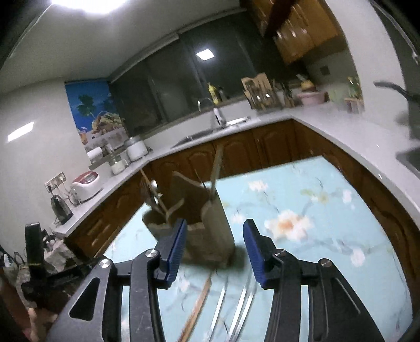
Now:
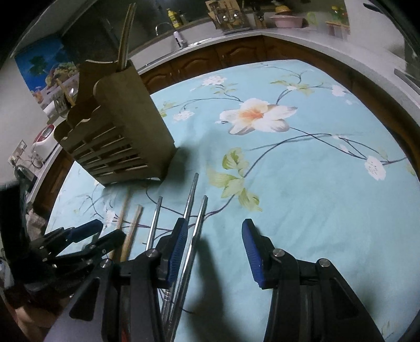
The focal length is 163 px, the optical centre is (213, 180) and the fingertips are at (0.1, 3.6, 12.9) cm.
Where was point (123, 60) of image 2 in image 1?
[213, 190]
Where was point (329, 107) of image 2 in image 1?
[337, 214]
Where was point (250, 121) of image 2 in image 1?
[284, 232]
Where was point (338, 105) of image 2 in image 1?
[344, 211]
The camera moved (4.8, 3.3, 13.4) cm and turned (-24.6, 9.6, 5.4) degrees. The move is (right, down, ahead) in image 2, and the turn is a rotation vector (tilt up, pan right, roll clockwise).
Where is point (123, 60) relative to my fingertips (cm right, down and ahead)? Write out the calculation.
In image 1: (213, 190)
Lens distortion: too large to triangulate
Estimated depth ≈ 11.7 cm
Right of the camera ≈ -9.6 cm
Down from the camera ≈ -12.9 cm
From the fingertips = (right, down, depth) − fingertips = (-9.6, -12.9, 11.7) − (0.1, 3.6, 12.9) = (-9.7, -16.5, -1.2) cm
Would the fingertips close on that exact spot? no
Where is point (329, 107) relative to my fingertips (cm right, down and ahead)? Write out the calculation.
In image 1: (337, 214)
Lens distortion: too large to triangulate
Estimated depth ≈ 17.3 cm
Right of the camera ≈ 16.9 cm
Down from the camera ≈ -10.6 cm
From the fingertips = (right, down, depth) − fingertips = (16.9, -10.6, 17.3) − (0.1, 3.6, 12.9) = (16.8, -14.2, 4.4) cm
Would the fingertips close on that exact spot? no
